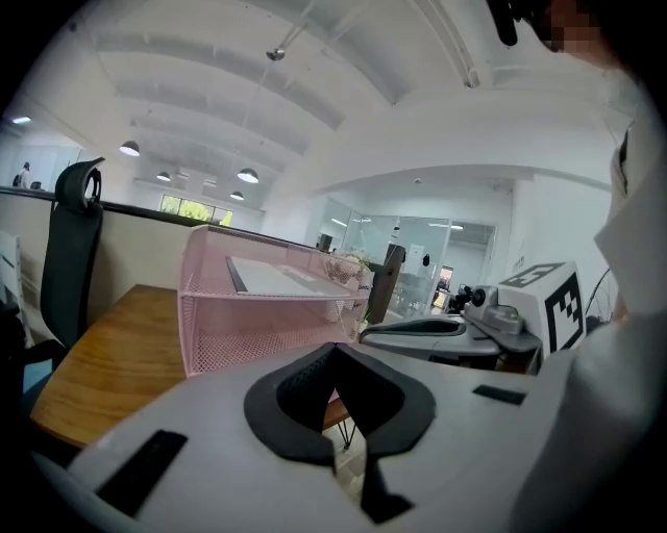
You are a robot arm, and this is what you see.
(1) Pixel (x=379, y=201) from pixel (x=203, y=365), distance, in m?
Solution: approximately 4.622 m
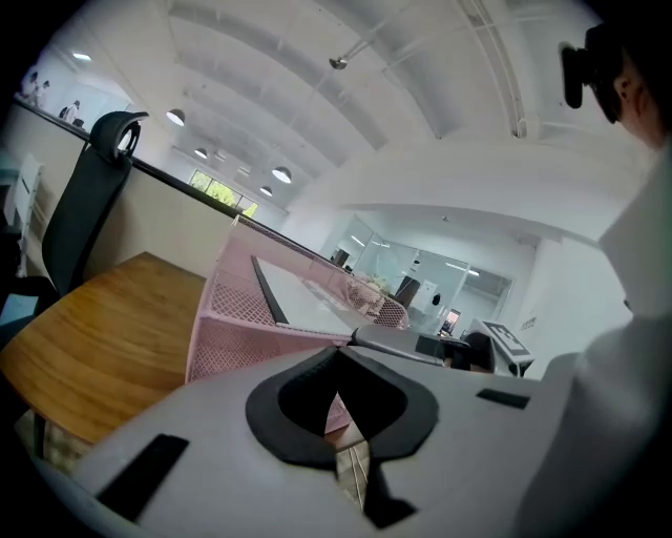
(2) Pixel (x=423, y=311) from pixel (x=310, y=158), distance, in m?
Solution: approximately 4.964 m
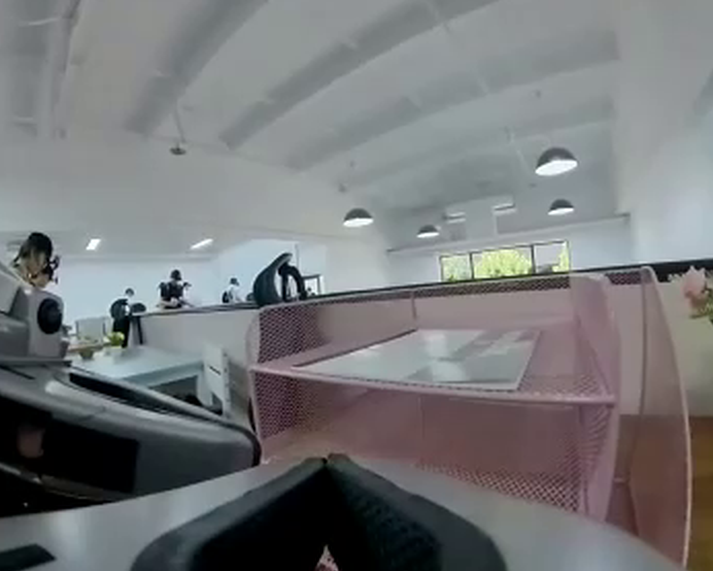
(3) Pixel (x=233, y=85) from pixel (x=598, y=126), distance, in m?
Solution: approximately 5.260 m
